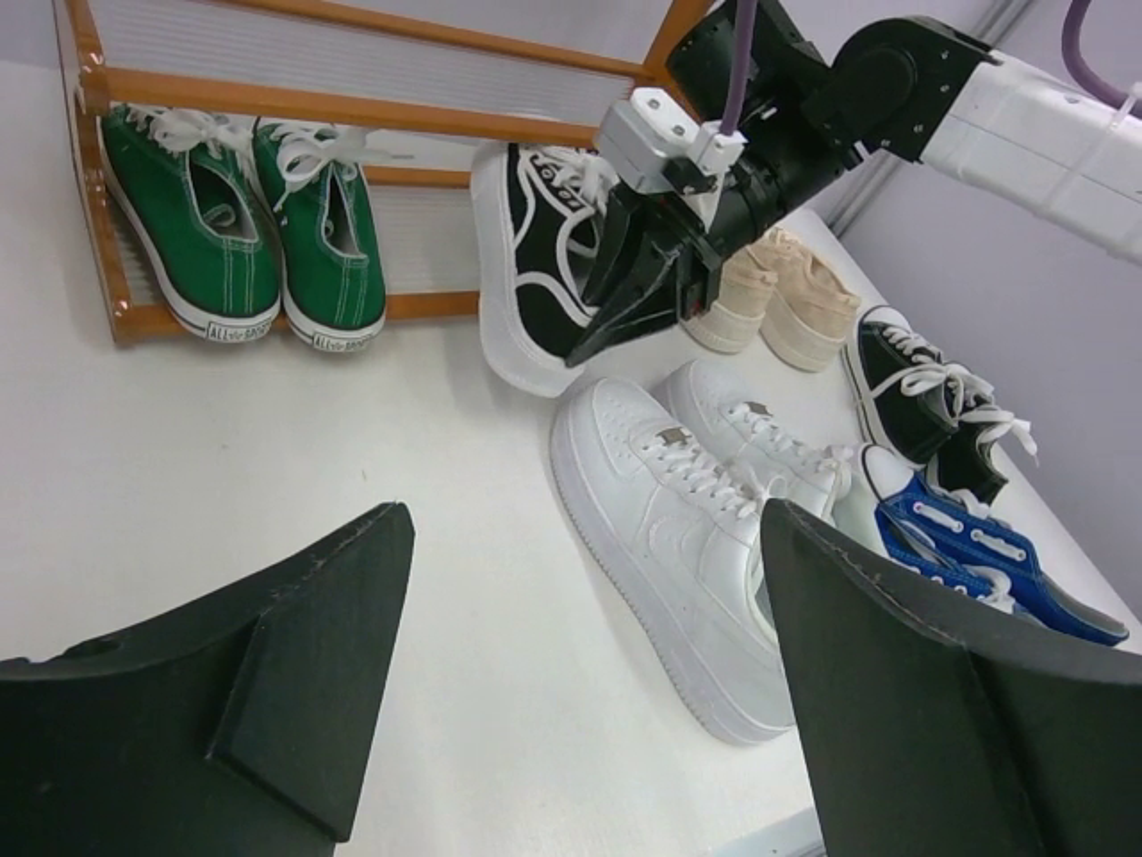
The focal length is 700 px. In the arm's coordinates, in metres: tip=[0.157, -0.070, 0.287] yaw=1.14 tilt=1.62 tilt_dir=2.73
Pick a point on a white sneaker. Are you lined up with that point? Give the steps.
White sneaker: pixel (703, 393)
Where the gripper would land, going straight down: (366, 828)
Gap right in the picture ≈ 0.194 m
Gap up in the picture ≈ 0.325 m
Picture right, in the arm's axes = (cos(yaw), sin(yaw)) = (cos(1.14), sin(1.14)) = (0.418, 0.909)
Picture up, in the arm's axes = (-sin(yaw), cos(yaw)) = (-0.909, 0.418)
Move = gap right · picture right + gap up · picture up = 0.194 · (0.418, 0.909) + 0.325 · (-0.909, 0.418) = (-0.214, 0.312) m
Goal = tip + move = (0.157, -0.070) + (-0.214, 0.312) = (-0.057, 0.242) m
Length of the move = √((-0.214)² + 0.312²) = 0.378 m
Lined up (within 0.02 m)? 0.378 ≥ 0.02, so no
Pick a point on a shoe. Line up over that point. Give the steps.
Shoe: pixel (175, 165)
Where the gripper would land, going straight down: (366, 828)
Gap right in the picture ≈ -0.209 m
Gap up in the picture ≈ 0.331 m
Picture right, in the arm's axes = (cos(yaw), sin(yaw)) = (cos(1.14), sin(1.14)) = (0.418, 0.909)
Picture up, in the arm's axes = (-sin(yaw), cos(yaw)) = (-0.909, 0.418)
Move = gap right · picture right + gap up · picture up = -0.209 · (0.418, 0.909) + 0.331 · (-0.909, 0.418) = (-0.388, -0.052) m
Goal = tip + move = (0.157, -0.070) + (-0.388, -0.052) = (-0.231, -0.122) m
Length of the move = √((-0.388)² + (-0.052)²) = 0.391 m
Lined up before moving (within 0.02 m)? 0.391 ≥ 0.02, so no
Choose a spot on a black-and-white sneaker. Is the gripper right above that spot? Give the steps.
Black-and-white sneaker: pixel (537, 195)
Where the gripper would land, going straight down: (366, 828)
Gap right in the picture ≈ 0.015 m
Gap up in the picture ≈ 0.361 m
Picture right, in the arm's axes = (cos(yaw), sin(yaw)) = (cos(1.14), sin(1.14)) = (0.418, 0.909)
Picture up, in the arm's axes = (-sin(yaw), cos(yaw)) = (-0.909, 0.418)
Move = gap right · picture right + gap up · picture up = 0.015 · (0.418, 0.909) + 0.361 · (-0.909, 0.418) = (-0.322, 0.165) m
Goal = tip + move = (0.157, -0.070) + (-0.322, 0.165) = (-0.165, 0.095) m
Length of the move = √((-0.322)² + 0.165²) = 0.362 m
Lined up (within 0.02 m)? 0.362 ≥ 0.02, so no
